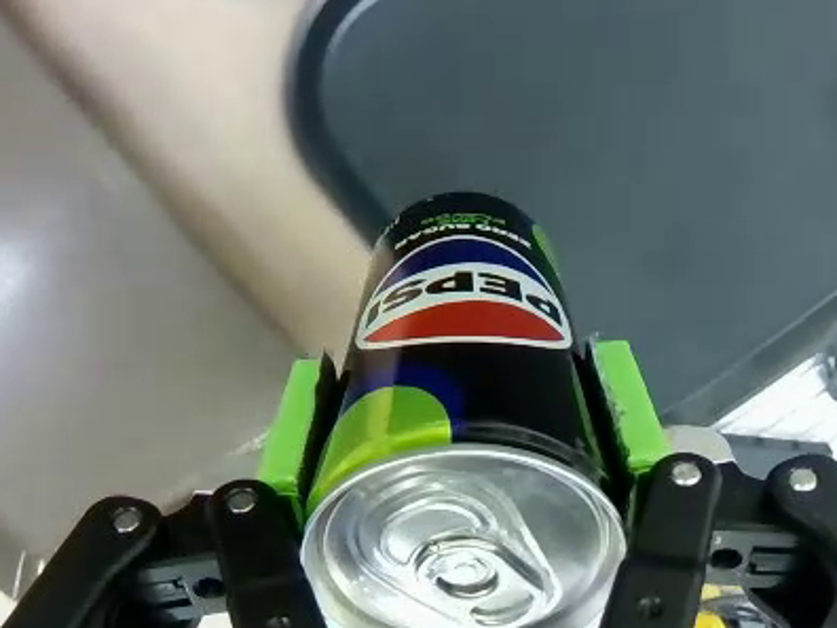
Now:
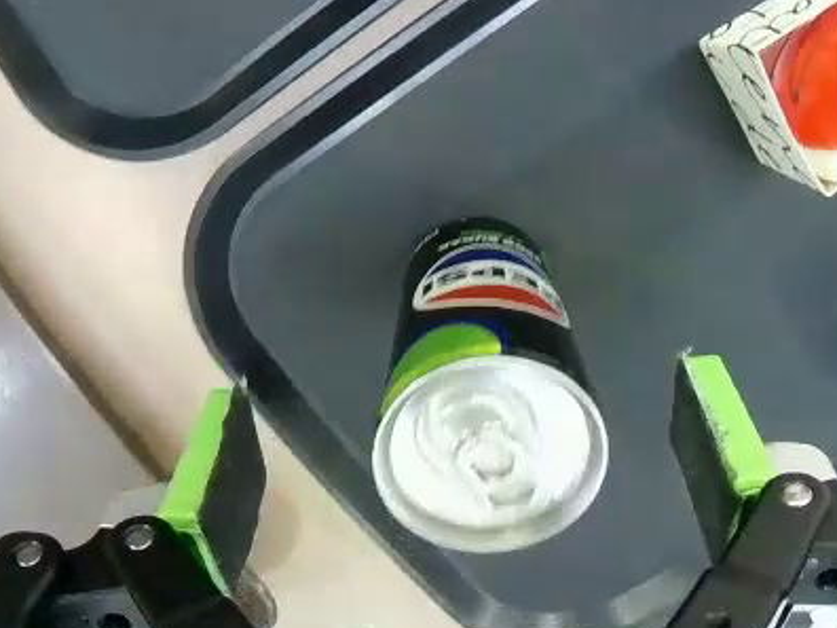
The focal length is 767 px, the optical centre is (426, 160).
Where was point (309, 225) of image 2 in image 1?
[403, 38]
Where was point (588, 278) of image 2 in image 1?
[657, 82]
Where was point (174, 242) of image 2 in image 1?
[270, 62]
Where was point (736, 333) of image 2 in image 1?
[785, 136]
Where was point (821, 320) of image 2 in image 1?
out of view
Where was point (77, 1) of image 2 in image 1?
out of view
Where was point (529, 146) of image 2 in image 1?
out of view
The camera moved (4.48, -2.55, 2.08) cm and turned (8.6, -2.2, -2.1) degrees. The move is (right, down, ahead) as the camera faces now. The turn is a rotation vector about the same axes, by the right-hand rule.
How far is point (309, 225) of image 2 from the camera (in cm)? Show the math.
Same point in image 1: (403, 38)
Lens distortion: small
With the camera's turn undone = (403, 38) rotated by (-8.6, 2.2, 2.1) degrees = (435, 154)
Shift in x = 435 - 309 = 126 px
Pixels from centre = 435 - 426 = 9 px
Depth = (focal length × move right - pixels from centre × move ahead) / shift = (767 × 4.48 - 9 × 2.08) / 126 = (3436.16 - 18.72) / 126 = 3417.44 / 126 = 27.1 cm
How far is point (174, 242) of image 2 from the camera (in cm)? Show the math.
Same point in image 1: (270, 62)
Lens distortion: too large to triangulate
Depth ≈ 27.4 cm
